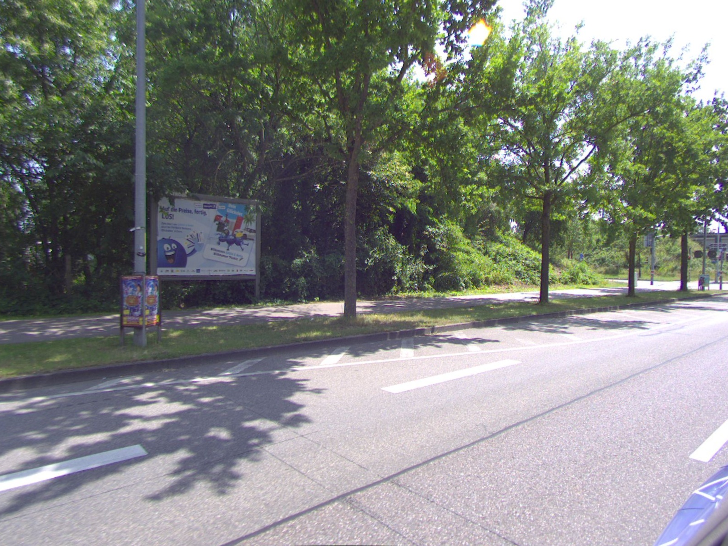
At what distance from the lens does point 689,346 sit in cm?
928

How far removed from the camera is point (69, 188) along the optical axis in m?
13.0

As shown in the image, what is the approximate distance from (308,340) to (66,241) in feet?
37.4

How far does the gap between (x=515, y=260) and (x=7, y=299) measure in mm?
26809

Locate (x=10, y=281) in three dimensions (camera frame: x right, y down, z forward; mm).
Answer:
(-10005, 243, 12412)

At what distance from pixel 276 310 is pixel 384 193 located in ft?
25.7

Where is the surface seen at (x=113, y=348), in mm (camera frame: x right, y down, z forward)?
(-4297, 1248, 7580)

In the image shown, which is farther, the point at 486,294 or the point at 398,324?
the point at 486,294

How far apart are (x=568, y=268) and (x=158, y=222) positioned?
112ft

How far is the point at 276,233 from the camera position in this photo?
2050 cm

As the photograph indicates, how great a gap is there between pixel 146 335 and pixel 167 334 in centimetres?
112

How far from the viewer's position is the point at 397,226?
1049 inches

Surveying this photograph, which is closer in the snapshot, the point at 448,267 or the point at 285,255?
the point at 285,255

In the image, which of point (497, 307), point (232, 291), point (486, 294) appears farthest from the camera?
point (486, 294)

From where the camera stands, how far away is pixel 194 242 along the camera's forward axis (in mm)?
15142

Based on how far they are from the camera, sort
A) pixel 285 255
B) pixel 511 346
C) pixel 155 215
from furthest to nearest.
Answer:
pixel 285 255 → pixel 155 215 → pixel 511 346

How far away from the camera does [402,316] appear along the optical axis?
12.4m

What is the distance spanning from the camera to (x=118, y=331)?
29.5 ft

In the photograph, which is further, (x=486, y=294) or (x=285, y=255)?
(x=486, y=294)

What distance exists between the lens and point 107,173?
11.9 m

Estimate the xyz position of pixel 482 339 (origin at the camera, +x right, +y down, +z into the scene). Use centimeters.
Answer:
(251, 137, 972)

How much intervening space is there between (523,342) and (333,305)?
23.1 feet

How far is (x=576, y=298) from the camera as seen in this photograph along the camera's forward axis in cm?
2112
